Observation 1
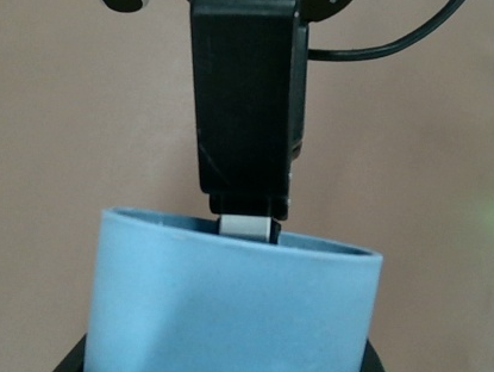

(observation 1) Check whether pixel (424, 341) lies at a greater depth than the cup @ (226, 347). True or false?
true

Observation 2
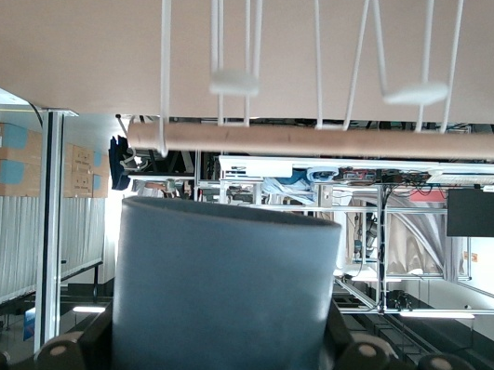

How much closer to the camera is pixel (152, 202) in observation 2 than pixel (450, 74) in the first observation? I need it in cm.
63.3

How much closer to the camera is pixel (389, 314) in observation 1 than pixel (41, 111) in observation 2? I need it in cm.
18.7

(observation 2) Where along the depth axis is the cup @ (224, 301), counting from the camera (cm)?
10.1

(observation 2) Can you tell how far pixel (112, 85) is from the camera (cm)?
65.2

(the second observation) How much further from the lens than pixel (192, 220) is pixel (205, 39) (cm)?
36.3

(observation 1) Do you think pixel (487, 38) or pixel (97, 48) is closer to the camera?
pixel (97, 48)

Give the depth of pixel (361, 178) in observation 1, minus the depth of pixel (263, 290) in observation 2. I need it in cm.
58.3

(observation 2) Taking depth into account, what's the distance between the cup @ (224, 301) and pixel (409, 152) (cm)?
14.0

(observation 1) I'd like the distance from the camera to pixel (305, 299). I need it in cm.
9.8

